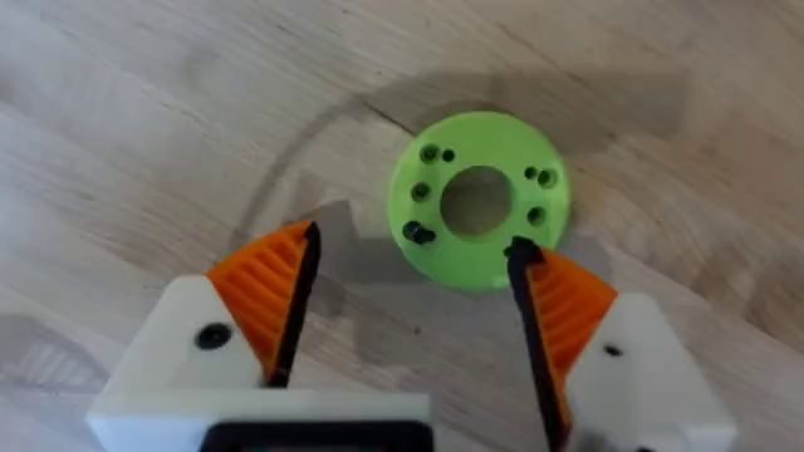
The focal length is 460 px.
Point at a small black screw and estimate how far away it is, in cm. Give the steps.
Position in the image: (417, 232)
Opposite edges: (404, 225), (429, 241)
Size in pixels = √((429 - 404)² + (241 - 225)²) = 30 px
True size ≈ 1.5 cm
Distance = focal length · true size / size in pixels = 460 · 1.5 / 30 = 23.0 cm
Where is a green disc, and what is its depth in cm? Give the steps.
Position in the image: (479, 138)
Opposite edges: (406, 256), (548, 140)
Size in pixels = √((548 - 406)² + (256 - 140)²) = 183 px
True size ≈ 8.7 cm
Distance = focal length · true size / size in pixels = 460 · 8.7 / 183 = 21.9 cm
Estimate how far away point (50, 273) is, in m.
0.249
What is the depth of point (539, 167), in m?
0.215
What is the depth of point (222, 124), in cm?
23.5
